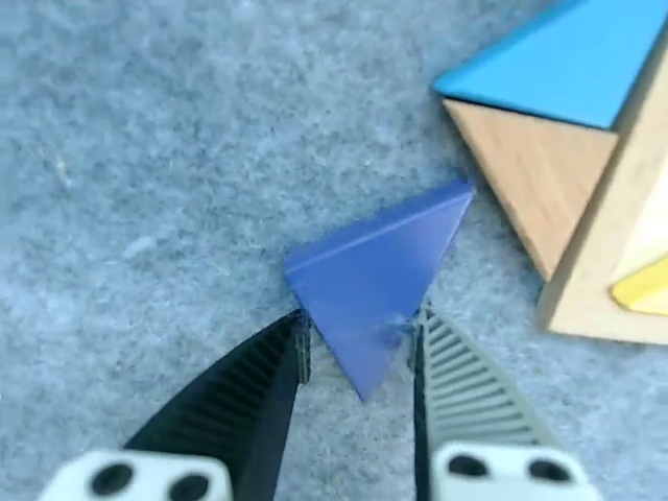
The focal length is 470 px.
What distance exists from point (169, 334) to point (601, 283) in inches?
4.14

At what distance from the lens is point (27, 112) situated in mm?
98

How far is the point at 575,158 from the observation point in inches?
3.61

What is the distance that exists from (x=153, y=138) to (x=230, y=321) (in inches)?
1.92

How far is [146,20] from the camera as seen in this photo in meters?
0.089

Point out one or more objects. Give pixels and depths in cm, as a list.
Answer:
- blue triangle [372,267]: 10.4 cm

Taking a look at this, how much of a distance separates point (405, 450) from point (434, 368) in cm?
5.6

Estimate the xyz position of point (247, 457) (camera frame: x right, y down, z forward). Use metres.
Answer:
(-0.015, 0.035, 0.081)

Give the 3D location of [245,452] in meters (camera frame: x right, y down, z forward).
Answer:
(-0.015, 0.035, 0.082)

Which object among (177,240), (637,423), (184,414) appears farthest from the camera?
(637,423)

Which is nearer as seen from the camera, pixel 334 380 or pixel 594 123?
pixel 594 123

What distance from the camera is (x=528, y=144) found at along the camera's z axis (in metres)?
0.091

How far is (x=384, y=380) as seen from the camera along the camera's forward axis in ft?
0.428

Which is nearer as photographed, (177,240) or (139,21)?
(139,21)

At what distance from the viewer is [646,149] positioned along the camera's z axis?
90mm

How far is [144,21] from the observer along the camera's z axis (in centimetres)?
8.9

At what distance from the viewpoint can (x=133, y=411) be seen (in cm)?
13.6

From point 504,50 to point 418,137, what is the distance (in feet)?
0.075
